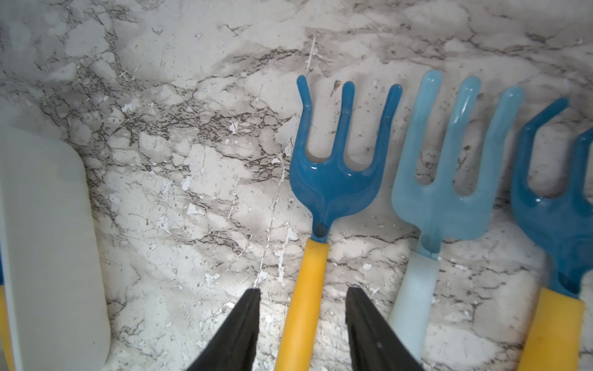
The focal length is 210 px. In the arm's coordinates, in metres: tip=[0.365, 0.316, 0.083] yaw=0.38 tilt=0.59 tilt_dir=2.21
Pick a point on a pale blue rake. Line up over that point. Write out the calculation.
Pale blue rake: pixel (448, 179)
Spot straight below the gripper: (311, 268)
Offset right in the image: about 0.096 m
Offset up in the image: about 0.060 m
Image right, in the arm's axes = (cos(yaw), sin(yaw)) = (cos(0.38), sin(0.38)) = (0.929, 0.371)
Image up, in the arm's axes = (-sin(yaw), cos(yaw)) = (-0.371, 0.929)
Move = offset right * image right + offset up * image up = 0.096 * (0.929, 0.371) + 0.060 * (-0.371, 0.929) = (0.067, 0.091) m
Target = tip + move = (0.365, 0.316) + (0.067, 0.091) = (0.432, 0.407) m
Distance to move = sqrt(0.067^2 + 0.091^2) = 0.113 m
Lined up already (within 0.02 m)? 0.113 >= 0.02, so no
